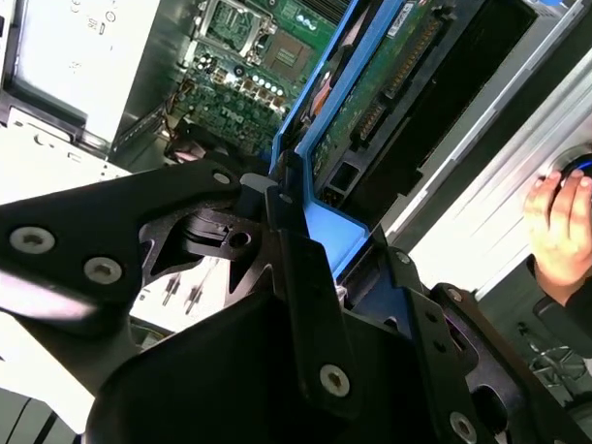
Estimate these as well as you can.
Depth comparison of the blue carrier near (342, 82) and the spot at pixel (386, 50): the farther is the blue carrier near (342, 82).
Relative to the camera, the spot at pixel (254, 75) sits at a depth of 40.4 centimetres.
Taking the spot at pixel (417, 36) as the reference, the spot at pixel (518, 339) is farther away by 157.1 centimetres.
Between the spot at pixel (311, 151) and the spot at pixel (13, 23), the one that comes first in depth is the spot at pixel (311, 151).
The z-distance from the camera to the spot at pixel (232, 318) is 7.7 centimetres.
